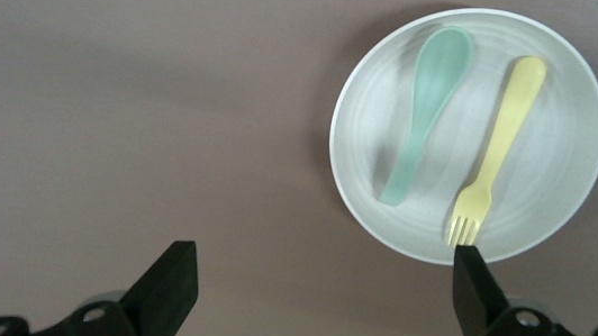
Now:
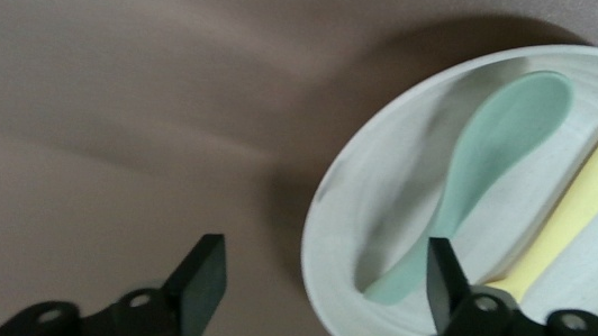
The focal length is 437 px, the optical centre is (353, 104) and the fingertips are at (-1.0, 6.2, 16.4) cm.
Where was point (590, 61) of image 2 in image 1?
[480, 18]
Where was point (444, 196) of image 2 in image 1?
[414, 120]
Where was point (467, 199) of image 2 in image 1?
[428, 120]
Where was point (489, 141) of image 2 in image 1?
[432, 78]
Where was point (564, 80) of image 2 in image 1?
[462, 31]
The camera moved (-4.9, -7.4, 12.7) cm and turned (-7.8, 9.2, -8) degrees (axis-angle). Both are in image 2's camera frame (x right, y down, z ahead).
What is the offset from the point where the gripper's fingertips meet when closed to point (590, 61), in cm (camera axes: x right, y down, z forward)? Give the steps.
Match in image 1: (480, 18)
Lens distortion: small
Without the rotation = (480, 18) rotated by (7.8, -9.2, 8) degrees = (424, -28)
Disparity in x = 424 − 590 = -166 px
Pixels from centre = 424 − 353 = 71 px
Depth = (focal length × move right − pixels from centre × move ahead) / disparity = (437 × (-4.9) − 71 × 12.7) / (-166) = (-2141.3 − 901.7) / (-166) = -3043 / (-166) = 18.3 cm
Right of the camera = (x − centre x) × depth / focal length = (590 − 353) × 18.3 / 437 = 9.9 cm
Down from the camera = (y − centre y) × depth / focal length = (61 − 104) × 18.3 / 437 = -1.8 cm
From the fingertips = (right, down, depth) − fingertips = (9.9, -1.8, 18.3) − (-1.0, 6.2, 16.4) = (10.9, -8.0, 1.9) cm
Between the fingers? no
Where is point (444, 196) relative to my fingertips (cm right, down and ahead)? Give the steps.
Match in image 1: (414, 120)
Lens distortion: small
Without the rotation = (414, 120) rotated by (7.8, -9.2, 8) degrees = (345, 64)
Disparity in y = 64 − 196 = -132 px
Pixels from centre = 64 − 104 = -40 px
Depth = (focal length × move down − pixels from centre × move ahead) / disparity = (437 × (-7.4) − (-40) × 12.7) / (-132) = (-3233.8 − (-508)) / (-132) = -2725.8 / (-132) = 20.7 cm
Right of the camera = (x − centre x) × depth / focal length = (444 − 353) × 20.7 / 437 = 4.3 cm
Down from the camera = (y − centre y) × depth / focal length = (196 − 104) × 20.7 / 437 = 4.4 cm
From the fingertips = (right, down, depth) − fingertips = (4.3, 4.4, 20.7) − (-1.0, 6.2, 16.4) = (5.3, -1.8, 4.3) cm
Between the fingers? no
